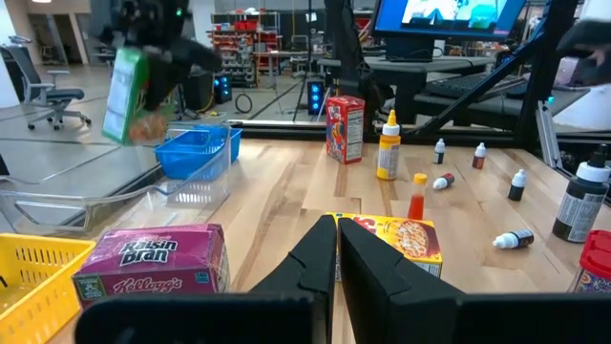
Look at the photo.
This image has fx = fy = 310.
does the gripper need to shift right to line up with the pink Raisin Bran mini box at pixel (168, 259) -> no
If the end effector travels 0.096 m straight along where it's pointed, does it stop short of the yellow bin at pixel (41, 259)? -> yes
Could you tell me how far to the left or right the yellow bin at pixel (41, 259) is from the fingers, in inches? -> 11.7 in left
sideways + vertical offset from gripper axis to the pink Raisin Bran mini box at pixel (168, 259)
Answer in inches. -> 3.6 in left / 2.0 in down
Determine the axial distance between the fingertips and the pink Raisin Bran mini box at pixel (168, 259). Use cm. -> 5.3 cm
